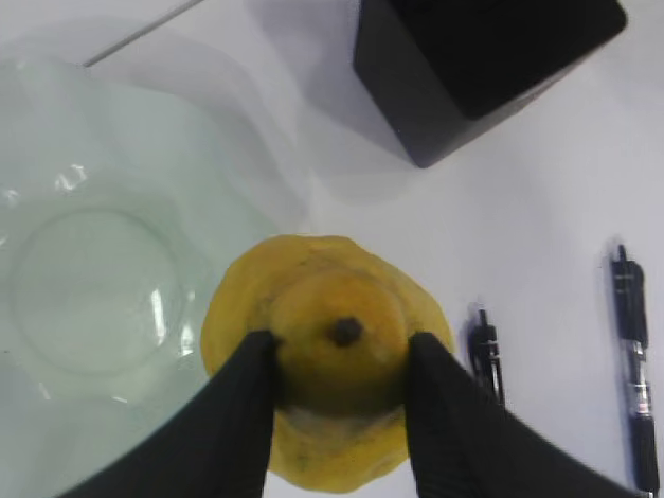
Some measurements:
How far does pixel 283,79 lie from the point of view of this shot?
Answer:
~29.5cm.
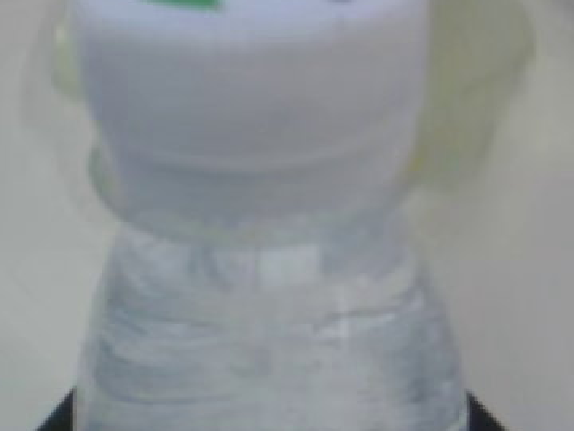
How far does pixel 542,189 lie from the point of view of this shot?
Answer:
~38.1cm.
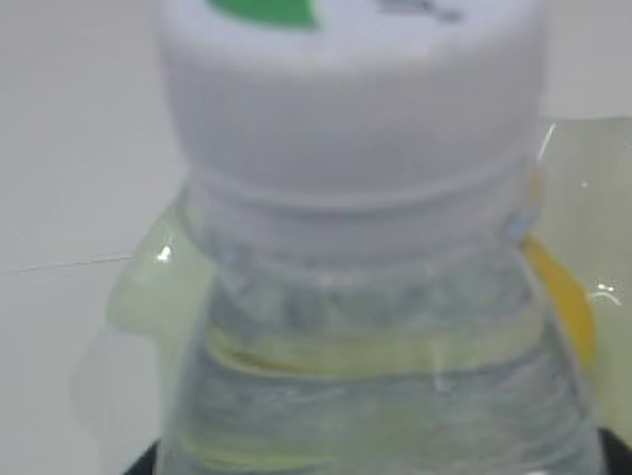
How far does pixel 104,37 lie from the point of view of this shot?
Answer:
~62.7cm.
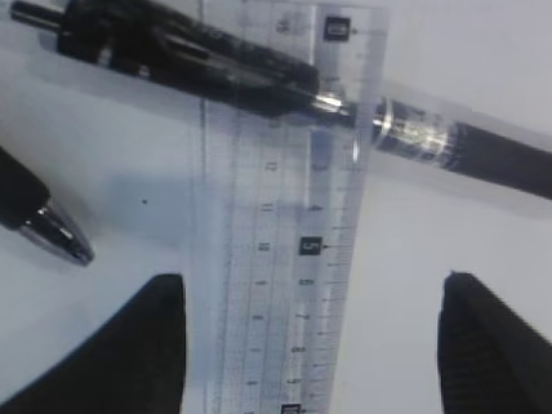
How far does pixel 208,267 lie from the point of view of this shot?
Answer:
~15.0cm.
